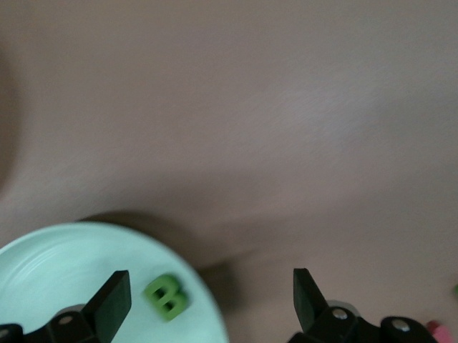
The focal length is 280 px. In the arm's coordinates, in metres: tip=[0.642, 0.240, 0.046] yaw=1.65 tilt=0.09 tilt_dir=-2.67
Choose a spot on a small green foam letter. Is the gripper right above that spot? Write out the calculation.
Small green foam letter: at (164, 293)
Going straight down, the gripper lands at: (218, 247)
Gap right in the picture ≈ -0.040 m
Gap up in the picture ≈ -0.032 m
Picture right, in the arm's axes = (cos(yaw), sin(yaw)) = (cos(1.65), sin(1.65)) = (-0.079, 0.997)
Picture up, in the arm's axes = (-sin(yaw), cos(yaw)) = (-0.997, -0.079)
Move = gap right * picture right + gap up * picture up = -0.040 * (-0.079, 0.997) + (-0.032) * (-0.997, -0.079) = (0.035, -0.037) m
Target = tip + move = (0.642, 0.240) + (0.035, -0.037) = (0.677, 0.203) m
Length of the move = sqrt(0.035^2 + (-0.037)^2) = 0.051 m
Lined up (within 0.02 m)? 0.051 >= 0.02, so no
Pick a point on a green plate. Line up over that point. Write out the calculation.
Green plate: at (53, 268)
Going straight down, the gripper lands at: (218, 247)
Gap right in the picture ≈ -0.128 m
Gap up in the picture ≈ -0.014 m
Picture right, in the arm's axes = (cos(yaw), sin(yaw)) = (cos(1.65), sin(1.65)) = (-0.079, 0.997)
Picture up, in the arm's axes = (-sin(yaw), cos(yaw)) = (-0.997, -0.079)
Move = gap right * picture right + gap up * picture up = -0.128 * (-0.079, 0.997) + (-0.014) * (-0.997, -0.079) = (0.024, -0.127) m
Target = tip + move = (0.642, 0.240) + (0.024, -0.127) = (0.666, 0.113) m
Length of the move = sqrt(0.024^2 + (-0.127)^2) = 0.129 m
Lined up before moving (within 0.02 m)? 0.129 >= 0.02, so no
